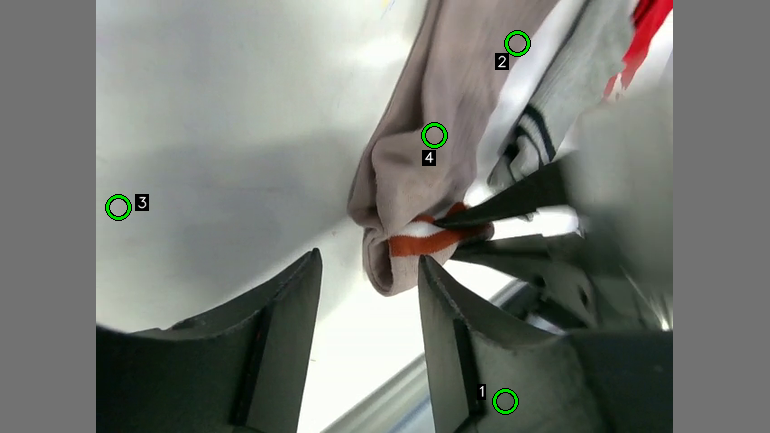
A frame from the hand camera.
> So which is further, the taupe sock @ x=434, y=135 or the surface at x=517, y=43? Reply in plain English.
I'd go with the surface at x=517, y=43.
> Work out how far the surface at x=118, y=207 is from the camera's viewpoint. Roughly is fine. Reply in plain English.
About 107 millimeters from the camera.
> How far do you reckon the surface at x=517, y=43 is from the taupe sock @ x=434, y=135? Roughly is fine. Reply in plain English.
It's about 98 millimeters.
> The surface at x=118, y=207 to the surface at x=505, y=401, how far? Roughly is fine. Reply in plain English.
Roughly 117 millimeters in a straight line.
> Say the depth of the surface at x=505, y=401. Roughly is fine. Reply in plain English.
About 52 millimeters.
